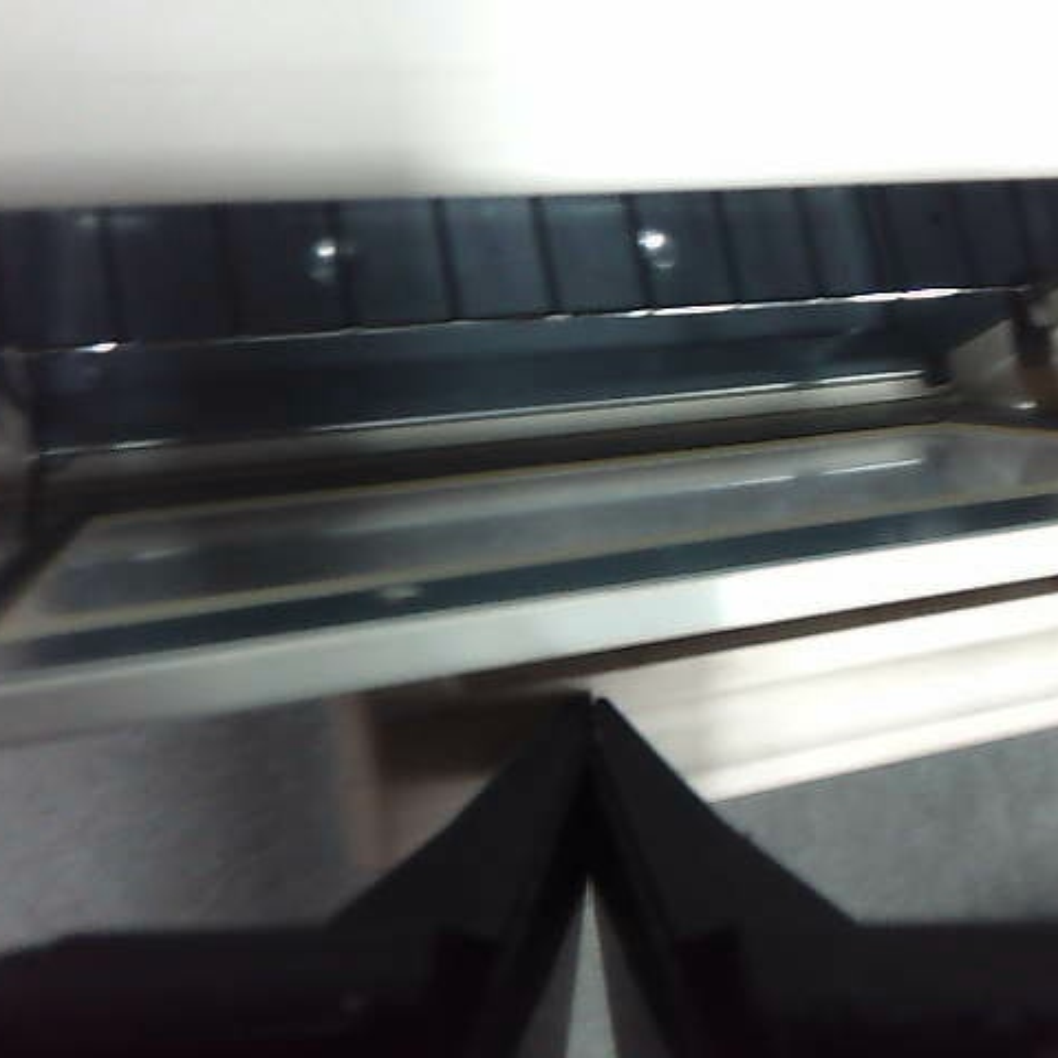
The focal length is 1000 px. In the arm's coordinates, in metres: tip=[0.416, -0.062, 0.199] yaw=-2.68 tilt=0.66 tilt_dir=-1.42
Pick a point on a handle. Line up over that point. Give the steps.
Handle: at (441, 754)
Spot straight below the gripper: (443, 792)
Gap right in the image ≈ -0.013 m
Gap up in the image ≈ 0.004 m
Image right, in the arm's axes = (cos(yaw), sin(yaw)) = (cos(-2.68), sin(-2.68)) = (-0.895, -0.445)
Image up, in the arm's axes = (-sin(yaw), cos(yaw)) = (0.445, -0.895)
Move = gap right × image right + gap up × image up = -0.013 × (-0.895, -0.445) + 0.004 × (0.445, -0.895) = (0.013, 0.002) m
New position = tip + move = (0.416, -0.062) + (0.013, 0.002) = (0.429, -0.060) m
Length of the move = √(0.013² + 0.002²) = 0.013 m
Lined up before moving (within 0.02 m)? 0.013 < 0.02, so yes
